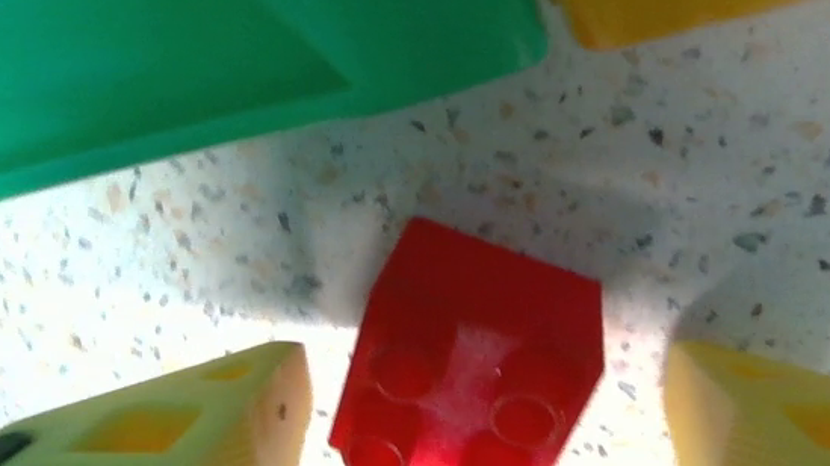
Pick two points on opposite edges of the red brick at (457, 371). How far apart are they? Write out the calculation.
Real size ≈ 3.1 cm
Endpoints: (359, 336), (579, 416)
Size in pixels = √((579 − 359)² + (416 − 336)²) = 234 px
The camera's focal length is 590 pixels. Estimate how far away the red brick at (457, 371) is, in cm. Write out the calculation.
Distance = focal length × real size / size in pixels = 590 × 3.1 / 234 = 7.8 cm
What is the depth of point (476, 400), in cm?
7.9
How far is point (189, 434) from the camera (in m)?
0.06
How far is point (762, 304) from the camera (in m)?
0.09
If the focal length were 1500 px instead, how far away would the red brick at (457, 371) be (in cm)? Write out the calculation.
Distance = focal length × real size / size in pixels = 1500 × 3.1 / 234 = 19.9 cm
